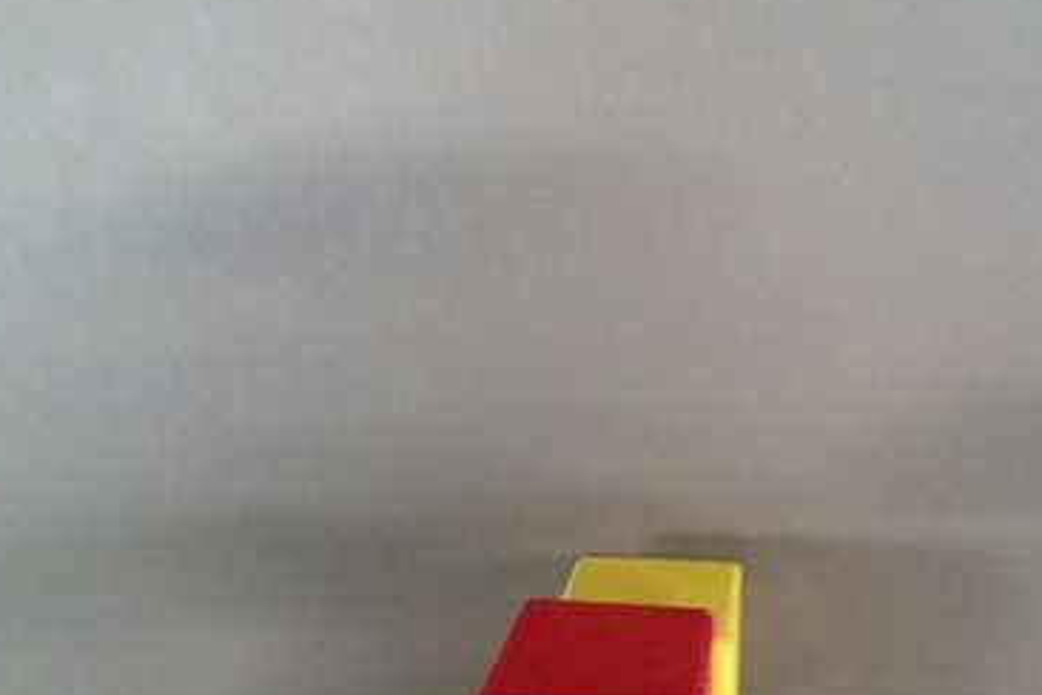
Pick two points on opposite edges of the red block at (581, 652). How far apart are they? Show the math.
Physical size ≈ 4.9 cm
Opposite edges: (503, 652), (710, 654)
Size in pixels = √((710 − 503)² + (654 − 652)²) = 207 px
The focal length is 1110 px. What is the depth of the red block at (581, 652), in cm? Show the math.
Depth = focal length × physical size ÷ size in pixels = 1110 × 4.9 ÷ 207 = 26.3 cm
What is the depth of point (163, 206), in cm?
31.3
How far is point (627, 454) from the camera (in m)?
0.323
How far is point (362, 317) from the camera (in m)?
0.318
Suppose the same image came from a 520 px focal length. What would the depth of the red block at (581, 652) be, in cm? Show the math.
Depth = focal length × physical size ÷ size in pixels = 520 × 4.9 ÷ 207 = 12.3 cm
